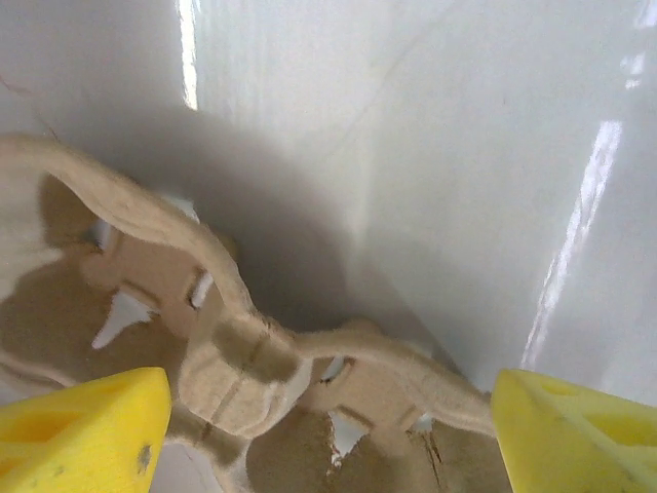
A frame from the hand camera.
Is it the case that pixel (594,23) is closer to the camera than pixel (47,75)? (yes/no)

yes

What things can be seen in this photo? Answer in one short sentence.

A brown moulded cardboard cup carrier lies on a shiny pale surface, with two yellow gripper fingers at the bottom edges.

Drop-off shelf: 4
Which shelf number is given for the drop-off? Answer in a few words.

Shelf 4

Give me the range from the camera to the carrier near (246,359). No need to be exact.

Close to 125 mm.

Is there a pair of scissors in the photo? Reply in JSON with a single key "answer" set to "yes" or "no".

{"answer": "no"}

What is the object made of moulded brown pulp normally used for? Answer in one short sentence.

It is normally used for holding and carrying several drink cups at once.

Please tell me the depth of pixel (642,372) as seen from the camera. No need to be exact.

146 mm from the camera.

